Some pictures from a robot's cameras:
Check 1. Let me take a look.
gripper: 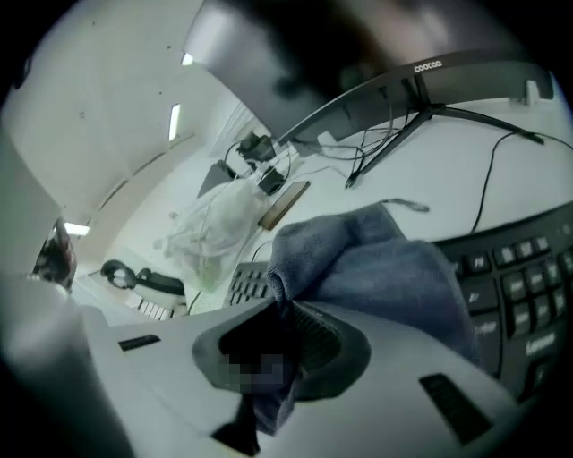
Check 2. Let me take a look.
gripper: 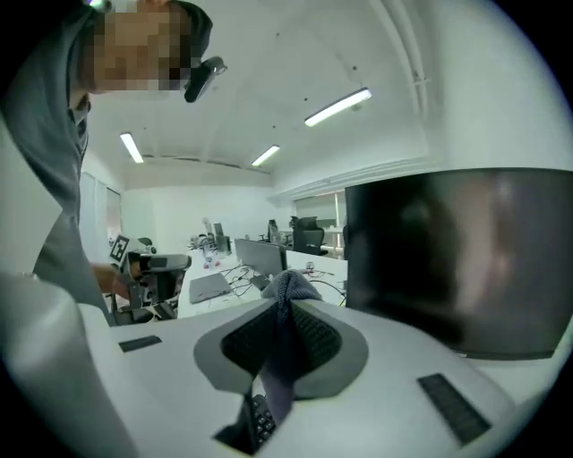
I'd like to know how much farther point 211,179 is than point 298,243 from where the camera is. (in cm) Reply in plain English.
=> Point 211,179 is more remote from the camera than point 298,243 by 162.8 cm.
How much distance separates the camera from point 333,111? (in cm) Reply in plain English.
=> From the lens, point 333,111 is about 157.3 cm away.
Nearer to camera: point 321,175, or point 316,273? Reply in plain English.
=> Of point 321,175 and point 316,273, the shallower in depth is point 316,273.
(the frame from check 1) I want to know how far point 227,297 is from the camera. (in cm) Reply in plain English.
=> The camera sees point 227,297 at a depth of 18.9 cm.
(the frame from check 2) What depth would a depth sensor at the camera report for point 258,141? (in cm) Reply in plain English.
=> From the lens, point 258,141 is about 306.0 cm away.
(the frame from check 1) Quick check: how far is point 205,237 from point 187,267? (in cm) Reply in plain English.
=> Measured point to point, point 205,237 and point 187,267 are 8.1 cm apart.
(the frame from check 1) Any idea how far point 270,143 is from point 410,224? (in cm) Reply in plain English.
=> distance from point 270,143 to point 410,224 is roughly 154.9 cm
